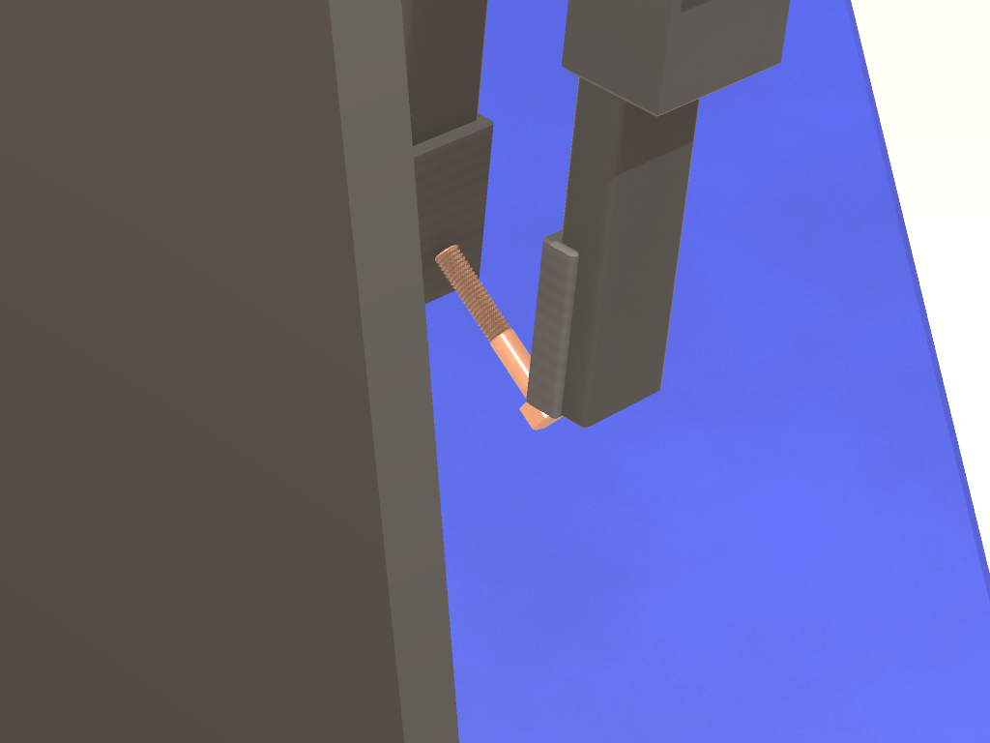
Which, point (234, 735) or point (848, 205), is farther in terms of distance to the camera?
point (848, 205)

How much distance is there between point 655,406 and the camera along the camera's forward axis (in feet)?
2.365

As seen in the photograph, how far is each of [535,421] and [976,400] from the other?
140.0cm

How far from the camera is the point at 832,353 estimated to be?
730 mm

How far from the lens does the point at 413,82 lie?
0.534 m

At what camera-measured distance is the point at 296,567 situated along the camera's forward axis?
0.346 metres

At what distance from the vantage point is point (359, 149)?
0.281 meters

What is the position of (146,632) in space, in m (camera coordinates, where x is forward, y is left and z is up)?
(0.400, 0.045, -0.034)

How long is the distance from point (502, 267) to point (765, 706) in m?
0.141

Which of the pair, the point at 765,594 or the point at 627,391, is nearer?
the point at 627,391

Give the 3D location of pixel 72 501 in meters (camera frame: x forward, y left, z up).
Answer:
(0.393, 0.054, -0.016)

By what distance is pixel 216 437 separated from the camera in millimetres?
343

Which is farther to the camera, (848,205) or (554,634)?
(848,205)

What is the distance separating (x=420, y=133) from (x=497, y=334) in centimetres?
3.9

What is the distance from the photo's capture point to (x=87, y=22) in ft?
1.006

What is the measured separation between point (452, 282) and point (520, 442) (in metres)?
0.165

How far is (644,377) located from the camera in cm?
53.6
